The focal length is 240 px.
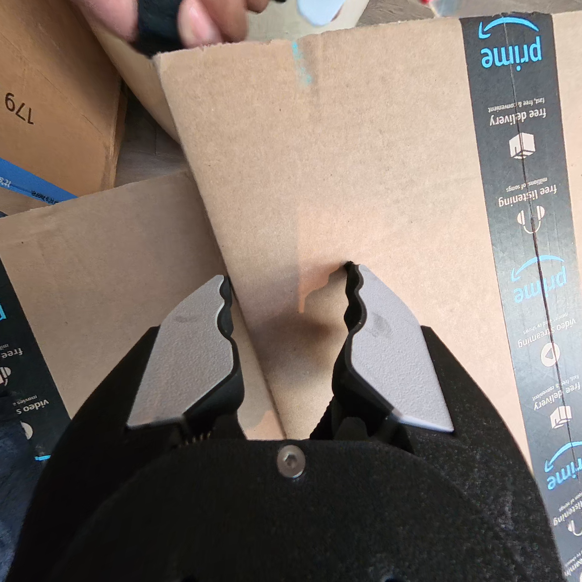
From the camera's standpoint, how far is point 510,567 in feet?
0.126

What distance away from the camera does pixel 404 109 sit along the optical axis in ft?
0.448

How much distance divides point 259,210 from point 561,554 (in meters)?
0.351

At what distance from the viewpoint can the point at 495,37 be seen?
0.148m

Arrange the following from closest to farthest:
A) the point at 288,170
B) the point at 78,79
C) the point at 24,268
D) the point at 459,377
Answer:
the point at 459,377 → the point at 288,170 → the point at 24,268 → the point at 78,79

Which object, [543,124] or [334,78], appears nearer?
[334,78]

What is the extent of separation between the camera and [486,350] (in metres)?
0.163

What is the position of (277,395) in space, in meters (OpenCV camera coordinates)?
(-0.008, 0.057, 0.134)

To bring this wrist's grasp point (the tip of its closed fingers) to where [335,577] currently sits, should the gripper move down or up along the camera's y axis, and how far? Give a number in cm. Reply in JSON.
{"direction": "down", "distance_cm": 5.2}

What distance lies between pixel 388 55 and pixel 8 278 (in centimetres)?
32.3

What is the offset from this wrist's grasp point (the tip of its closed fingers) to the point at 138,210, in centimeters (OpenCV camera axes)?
(-13.9, -6.4, 7.8)

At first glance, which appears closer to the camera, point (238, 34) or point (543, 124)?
point (238, 34)

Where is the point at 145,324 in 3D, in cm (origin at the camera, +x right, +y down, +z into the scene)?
(-13.4, 3.1, 22.4)

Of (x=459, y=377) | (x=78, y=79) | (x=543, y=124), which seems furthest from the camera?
(x=78, y=79)

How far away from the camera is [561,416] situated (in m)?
0.184

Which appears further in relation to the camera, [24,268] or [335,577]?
[24,268]

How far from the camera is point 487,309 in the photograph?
0.526 ft

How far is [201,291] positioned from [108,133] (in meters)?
0.801

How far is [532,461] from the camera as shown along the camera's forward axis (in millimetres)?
180

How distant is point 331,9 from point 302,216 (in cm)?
13.1

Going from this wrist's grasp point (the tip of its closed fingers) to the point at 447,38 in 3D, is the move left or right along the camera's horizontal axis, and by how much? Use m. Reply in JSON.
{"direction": "right", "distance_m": 0.090}

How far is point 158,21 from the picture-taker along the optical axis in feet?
0.377

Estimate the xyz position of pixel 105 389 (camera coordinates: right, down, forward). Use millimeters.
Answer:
(-50, 27, 66)

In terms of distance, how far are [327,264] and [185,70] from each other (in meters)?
0.112

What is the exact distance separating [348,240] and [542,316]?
0.157 metres

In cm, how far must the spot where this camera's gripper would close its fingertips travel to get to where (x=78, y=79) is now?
72.0

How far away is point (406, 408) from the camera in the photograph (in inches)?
2.50
